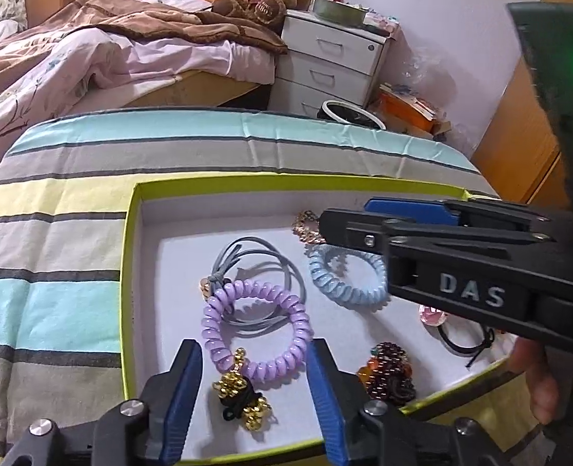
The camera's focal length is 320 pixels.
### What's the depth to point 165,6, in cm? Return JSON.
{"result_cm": 116.9}

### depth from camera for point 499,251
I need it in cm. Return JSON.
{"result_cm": 7.9}

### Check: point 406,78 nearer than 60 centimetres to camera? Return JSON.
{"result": false}

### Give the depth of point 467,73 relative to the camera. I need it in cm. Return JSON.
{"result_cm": 124.2}

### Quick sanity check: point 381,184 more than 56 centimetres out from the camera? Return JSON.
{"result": false}

